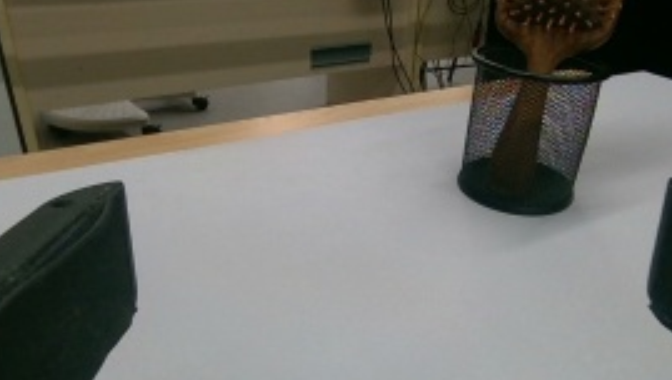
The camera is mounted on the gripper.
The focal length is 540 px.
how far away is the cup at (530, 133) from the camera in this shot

34.6 cm

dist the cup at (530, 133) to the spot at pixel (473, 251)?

8.5 cm

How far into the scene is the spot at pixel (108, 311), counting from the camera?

8.4 cm

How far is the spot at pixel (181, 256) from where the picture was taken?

31.9 cm

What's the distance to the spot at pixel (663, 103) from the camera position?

58.7 cm

